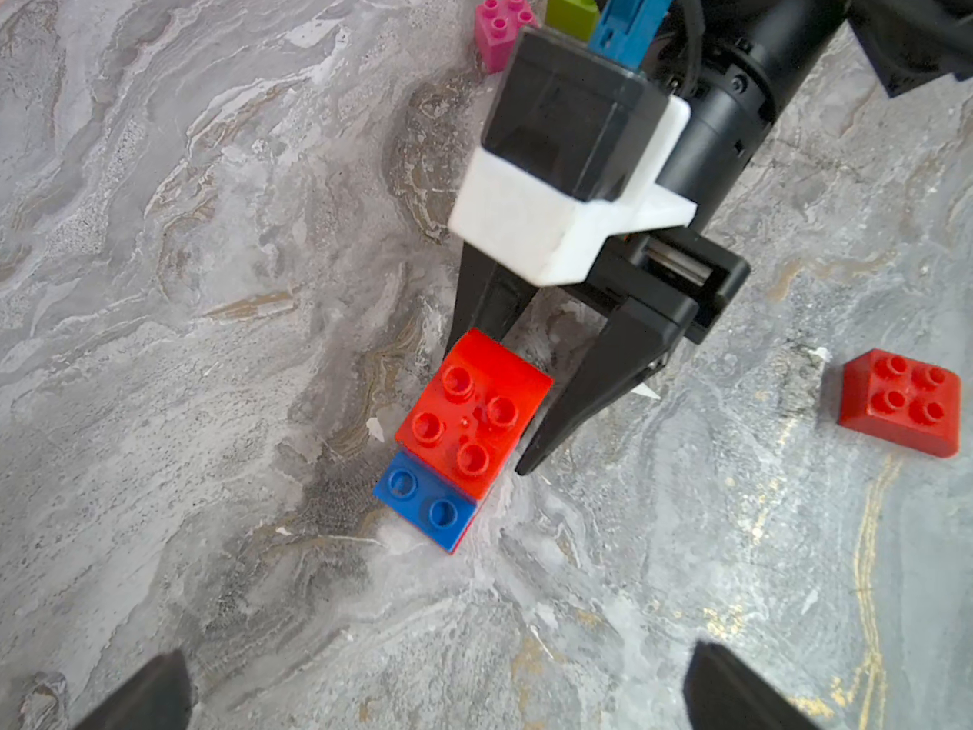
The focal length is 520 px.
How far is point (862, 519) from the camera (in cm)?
23.2
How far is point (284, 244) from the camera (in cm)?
28.9
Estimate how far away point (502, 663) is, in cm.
22.1
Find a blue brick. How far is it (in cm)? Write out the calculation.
Position in the image: (413, 490)
Edge pixels: (387, 470), (466, 530)
Size in the image = sqrt((466 - 387)^2 + (530 - 470)^2) = 99 px
Real size ≈ 3.2 cm
Distance from the camera = focal length * real size / size in the image = 520 * 3.2 / 99 = 16.8 cm
